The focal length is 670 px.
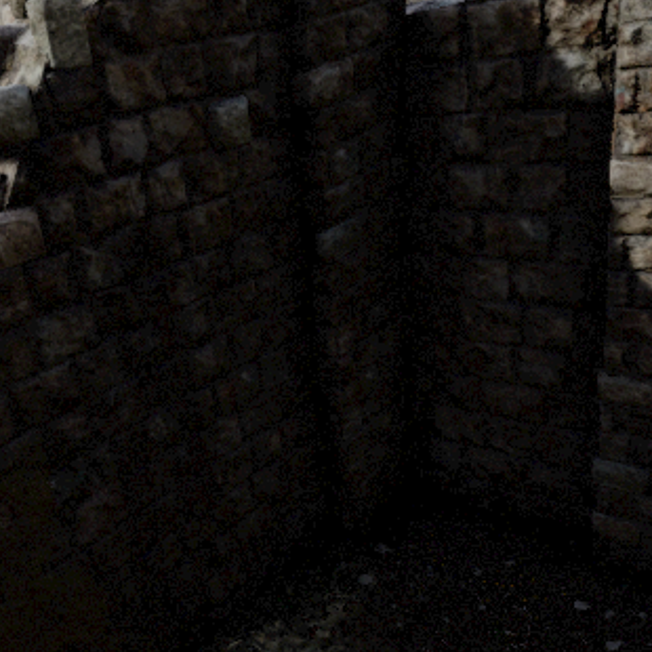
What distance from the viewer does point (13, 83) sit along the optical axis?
4.43 metres

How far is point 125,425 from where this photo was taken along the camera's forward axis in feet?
18.0

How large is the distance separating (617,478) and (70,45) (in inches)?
251

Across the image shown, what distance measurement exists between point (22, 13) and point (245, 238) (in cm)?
257

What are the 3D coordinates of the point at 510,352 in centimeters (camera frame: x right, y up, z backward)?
(184, -29, -767)

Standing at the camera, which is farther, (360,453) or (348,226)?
(360,453)

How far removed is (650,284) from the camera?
21.0 ft

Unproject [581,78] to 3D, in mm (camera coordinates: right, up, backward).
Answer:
(2054, 2077, -6270)

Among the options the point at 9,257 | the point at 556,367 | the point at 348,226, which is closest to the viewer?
the point at 9,257

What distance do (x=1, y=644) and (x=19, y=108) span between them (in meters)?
4.05

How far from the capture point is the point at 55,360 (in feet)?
15.8

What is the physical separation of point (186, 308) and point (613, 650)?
5.12 metres

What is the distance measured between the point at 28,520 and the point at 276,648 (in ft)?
10.4

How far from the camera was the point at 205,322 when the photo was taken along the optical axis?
19.5 feet

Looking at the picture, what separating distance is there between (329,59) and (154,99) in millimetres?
1713

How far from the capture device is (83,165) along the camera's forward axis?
4.66m

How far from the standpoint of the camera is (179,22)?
5.03 m

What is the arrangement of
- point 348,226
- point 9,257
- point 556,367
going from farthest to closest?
1. point 556,367
2. point 348,226
3. point 9,257

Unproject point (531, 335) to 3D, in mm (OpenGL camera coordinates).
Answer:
(1995, -106, -7489)

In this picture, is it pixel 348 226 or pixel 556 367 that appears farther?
pixel 556 367

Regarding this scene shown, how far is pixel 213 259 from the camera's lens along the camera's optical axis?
5852mm

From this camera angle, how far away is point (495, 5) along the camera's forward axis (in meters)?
6.27
